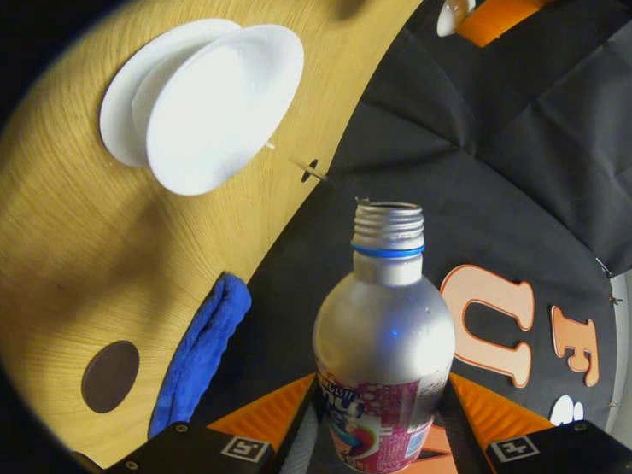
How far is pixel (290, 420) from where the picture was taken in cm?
9.0
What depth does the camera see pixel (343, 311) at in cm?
10.0
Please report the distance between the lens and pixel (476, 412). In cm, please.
7.6
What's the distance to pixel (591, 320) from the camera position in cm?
64.7
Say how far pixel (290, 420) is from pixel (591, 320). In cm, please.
130.5
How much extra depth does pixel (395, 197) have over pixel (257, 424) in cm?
64.4
